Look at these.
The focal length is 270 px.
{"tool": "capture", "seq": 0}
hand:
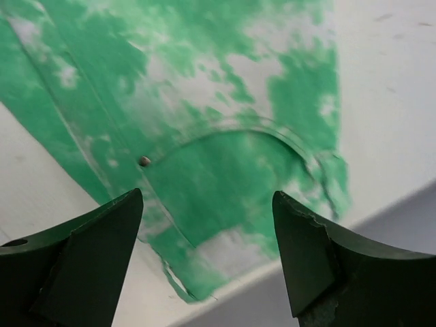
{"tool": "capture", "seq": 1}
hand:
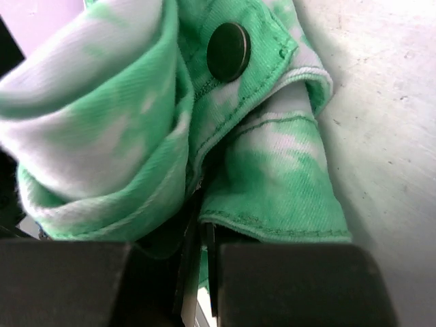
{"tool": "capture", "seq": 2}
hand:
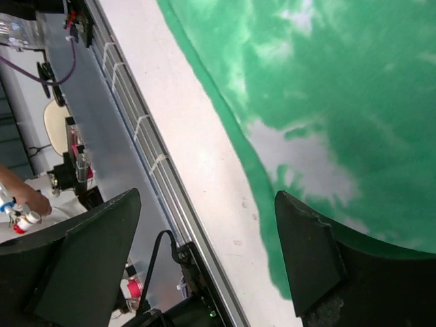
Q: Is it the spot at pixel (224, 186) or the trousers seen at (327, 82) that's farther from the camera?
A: the spot at pixel (224, 186)
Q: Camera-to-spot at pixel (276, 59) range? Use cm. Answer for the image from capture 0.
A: 21.5 cm
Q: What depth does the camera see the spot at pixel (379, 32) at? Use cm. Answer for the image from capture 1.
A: 7.1 cm
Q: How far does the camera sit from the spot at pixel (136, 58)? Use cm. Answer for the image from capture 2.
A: 35.5 cm
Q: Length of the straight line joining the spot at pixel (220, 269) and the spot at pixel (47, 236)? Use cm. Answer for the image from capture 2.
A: 27.9 cm
